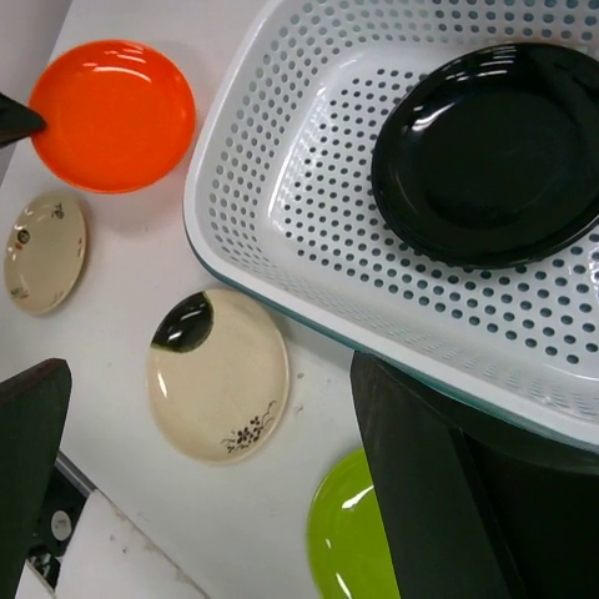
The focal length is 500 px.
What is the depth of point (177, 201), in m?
0.498
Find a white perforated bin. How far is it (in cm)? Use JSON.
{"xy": [522, 343], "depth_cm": 31.1}
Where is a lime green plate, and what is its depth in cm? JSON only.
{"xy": [347, 545], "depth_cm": 34.8}
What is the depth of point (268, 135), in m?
0.419
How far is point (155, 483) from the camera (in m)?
0.461
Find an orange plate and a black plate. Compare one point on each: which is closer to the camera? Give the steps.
Orange plate: at (112, 99), depth ~ 46.1 cm
Black plate: at (497, 167), depth ~ 31.9 cm
Compare the depths: 31.9 < 46.1
Closer to the camera: black plate
